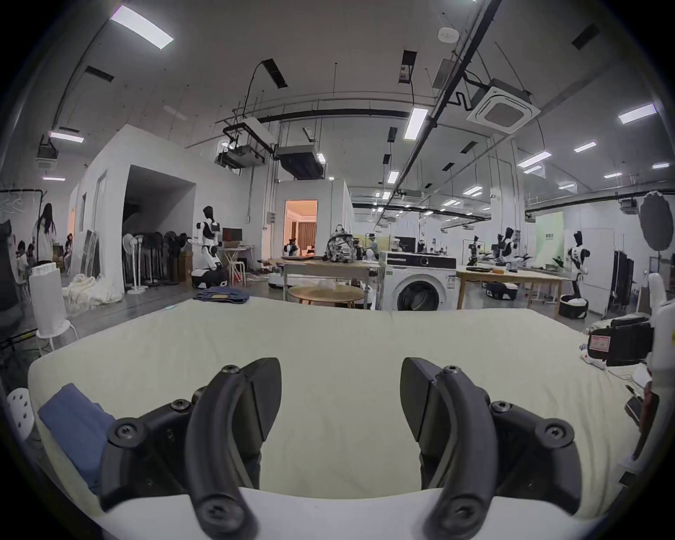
Relative to the camera, the point at 212,200 is deeper than the point at 416,349 by 3.87 m.
In the real scene, the point at 464,145 and the point at 192,310 are separated by 8.99 m, point to point.
The depth of the point at 192,310 is 0.71 m.
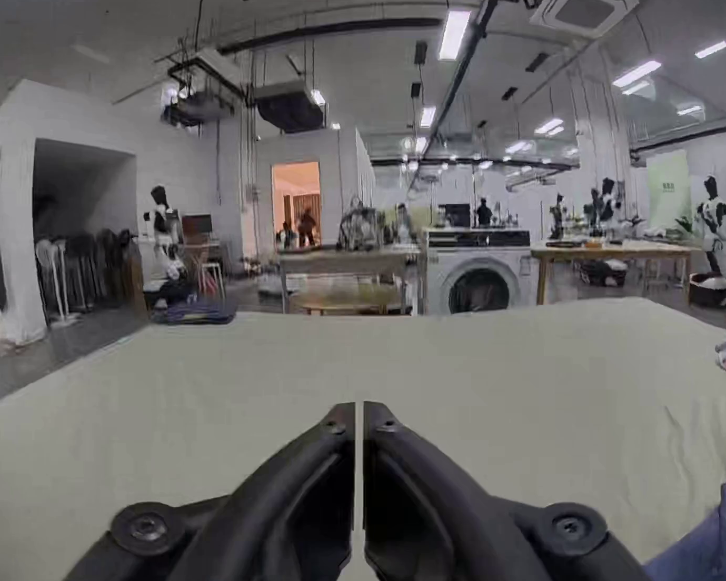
In the real scene, the point at 504,343 and the point at 158,115 are separated by 6.60 m, point to point.
The depth of the point at 219,206 is 5.68 m.
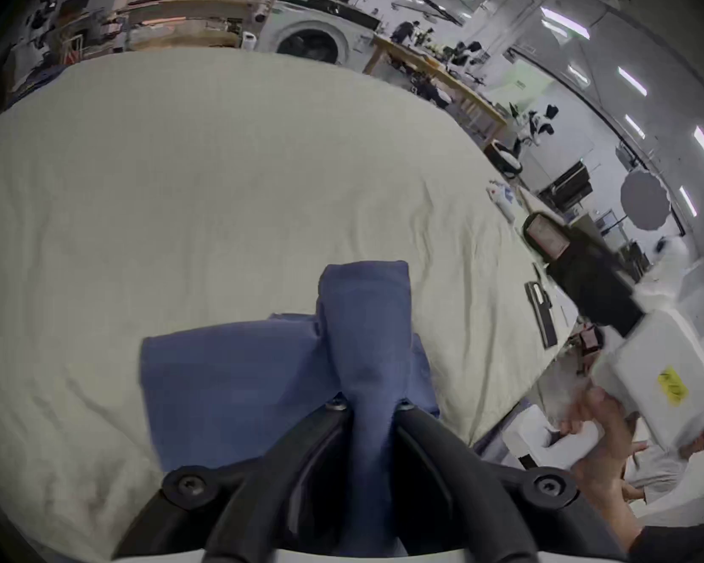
In the real scene, the point at 235,284 and the point at 262,102 are separated by 0.38 m, point to point.
The depth of the point at 262,102 is 0.36 m.
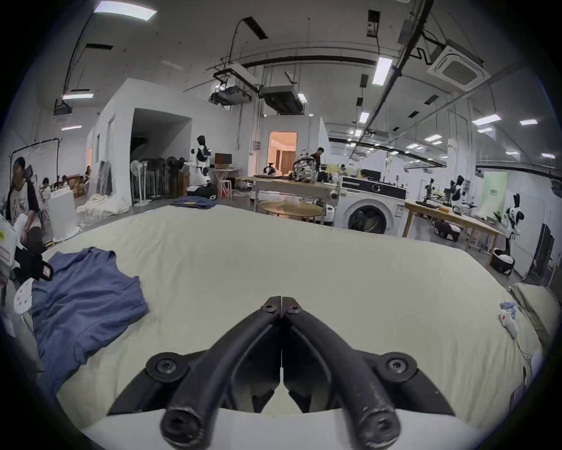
In the real scene, the point at 137,268 and the point at 212,103 are separated by 6.12 m, point to point.
The depth of the point at 166,138 is 4.31 m.
